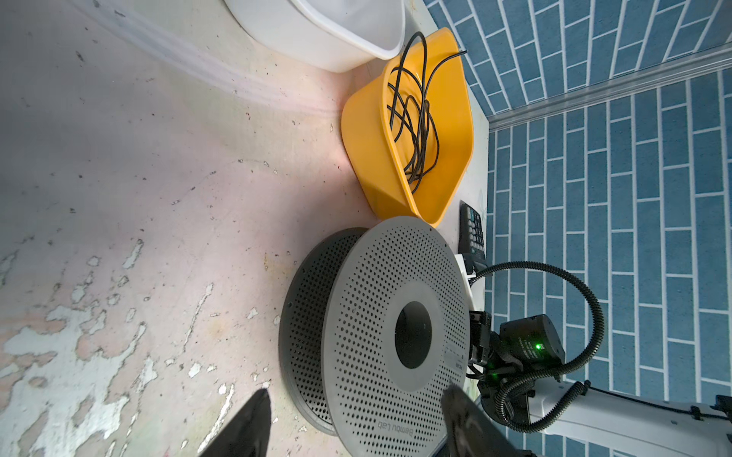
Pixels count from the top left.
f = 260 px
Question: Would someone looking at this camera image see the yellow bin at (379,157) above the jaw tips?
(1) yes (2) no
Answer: 1

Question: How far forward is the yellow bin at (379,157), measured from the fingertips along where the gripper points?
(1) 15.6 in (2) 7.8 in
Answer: 2

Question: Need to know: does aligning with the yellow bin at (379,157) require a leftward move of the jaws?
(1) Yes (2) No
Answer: 2

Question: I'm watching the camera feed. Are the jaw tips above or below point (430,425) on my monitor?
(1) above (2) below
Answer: 1

